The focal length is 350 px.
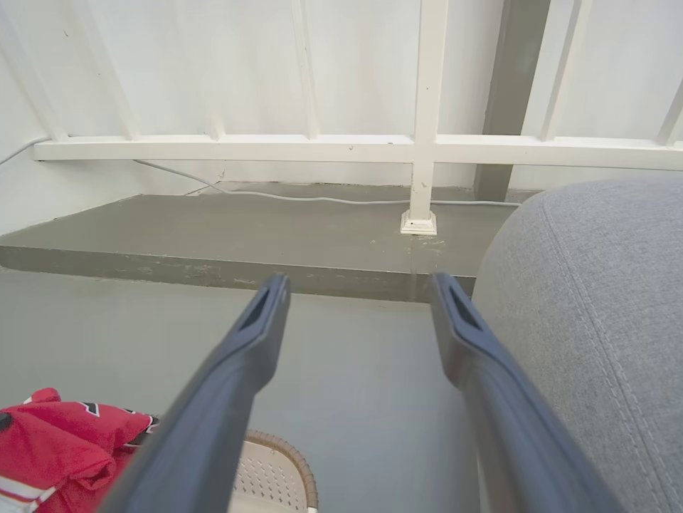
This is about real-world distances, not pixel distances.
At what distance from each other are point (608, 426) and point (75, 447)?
0.328 meters

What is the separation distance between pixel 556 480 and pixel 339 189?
2.737 ft

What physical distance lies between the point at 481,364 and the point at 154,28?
97.8 cm

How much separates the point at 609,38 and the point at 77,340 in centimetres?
113.1

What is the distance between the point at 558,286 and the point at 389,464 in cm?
32.2

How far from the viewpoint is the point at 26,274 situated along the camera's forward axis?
0.798m

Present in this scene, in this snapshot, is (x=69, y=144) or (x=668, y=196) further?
(x=69, y=144)

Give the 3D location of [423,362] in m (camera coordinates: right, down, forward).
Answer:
(0.129, 0.166, 0.545)

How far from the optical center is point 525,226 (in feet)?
1.044

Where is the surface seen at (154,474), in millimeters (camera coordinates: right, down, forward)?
(-29, 34, 53)

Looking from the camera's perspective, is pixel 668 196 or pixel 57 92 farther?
pixel 57 92

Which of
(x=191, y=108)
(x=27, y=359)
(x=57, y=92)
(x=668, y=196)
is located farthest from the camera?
(x=191, y=108)

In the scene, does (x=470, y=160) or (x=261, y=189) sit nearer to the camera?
(x=470, y=160)

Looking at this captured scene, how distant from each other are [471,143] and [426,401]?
16.25 inches

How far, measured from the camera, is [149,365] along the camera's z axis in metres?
0.583

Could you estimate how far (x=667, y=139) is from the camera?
51.2 cm

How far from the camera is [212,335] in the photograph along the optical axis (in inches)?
24.42

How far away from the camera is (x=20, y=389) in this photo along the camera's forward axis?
0.560 metres

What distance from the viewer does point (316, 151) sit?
0.627m

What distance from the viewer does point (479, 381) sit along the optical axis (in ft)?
0.239

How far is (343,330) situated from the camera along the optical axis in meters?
0.605

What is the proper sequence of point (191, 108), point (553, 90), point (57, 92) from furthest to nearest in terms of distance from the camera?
point (191, 108) → point (57, 92) → point (553, 90)

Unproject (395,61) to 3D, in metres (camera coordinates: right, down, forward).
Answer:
(0.116, -0.413, 0.732)
